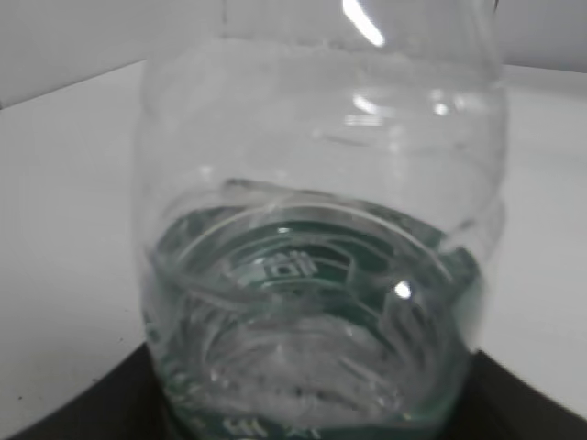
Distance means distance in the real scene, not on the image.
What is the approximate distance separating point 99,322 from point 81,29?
0.370 meters

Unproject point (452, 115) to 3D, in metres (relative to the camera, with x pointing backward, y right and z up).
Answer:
(-0.396, 0.139, 0.078)

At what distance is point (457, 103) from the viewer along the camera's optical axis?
0.422m

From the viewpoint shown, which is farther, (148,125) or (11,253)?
(148,125)

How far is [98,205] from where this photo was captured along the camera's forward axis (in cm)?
26.7

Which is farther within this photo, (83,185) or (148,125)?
(148,125)

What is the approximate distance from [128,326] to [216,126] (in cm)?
20.0

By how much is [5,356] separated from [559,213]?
0.287 metres

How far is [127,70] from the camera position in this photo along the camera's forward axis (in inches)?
19.68

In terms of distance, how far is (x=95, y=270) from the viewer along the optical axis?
8.50 inches

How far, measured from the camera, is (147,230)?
0.801 ft

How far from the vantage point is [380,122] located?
376mm

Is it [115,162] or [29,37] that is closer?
[115,162]

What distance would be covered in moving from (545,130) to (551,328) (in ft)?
0.806

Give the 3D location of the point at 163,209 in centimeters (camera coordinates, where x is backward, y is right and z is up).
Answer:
(-26.1, -7.5, -0.3)

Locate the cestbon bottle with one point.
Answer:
[321,230]

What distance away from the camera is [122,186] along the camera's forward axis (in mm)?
287

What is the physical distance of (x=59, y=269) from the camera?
0.216 metres
